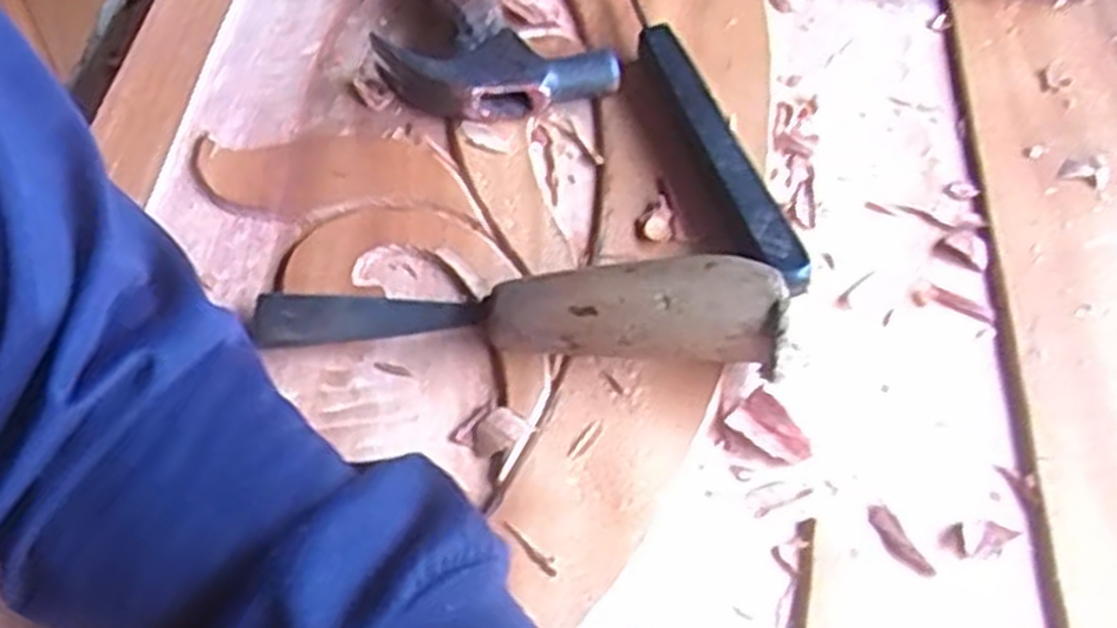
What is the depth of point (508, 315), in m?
0.355
